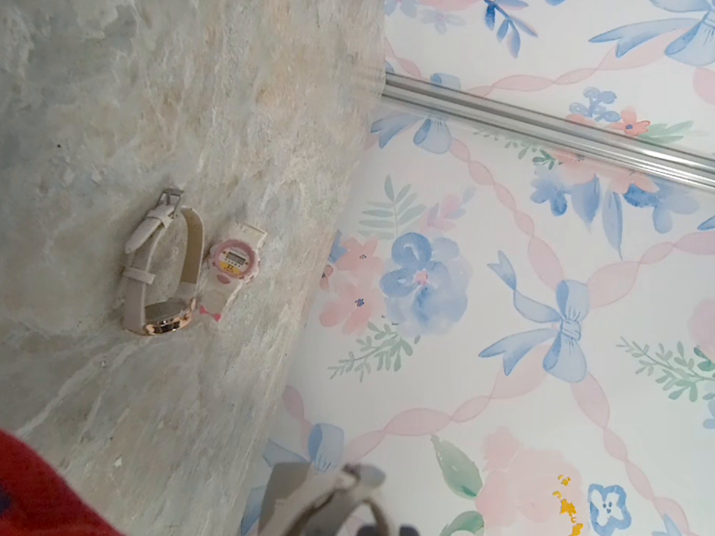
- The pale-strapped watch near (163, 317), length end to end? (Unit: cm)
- ~7 cm
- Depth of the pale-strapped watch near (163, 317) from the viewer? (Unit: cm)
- ~26 cm
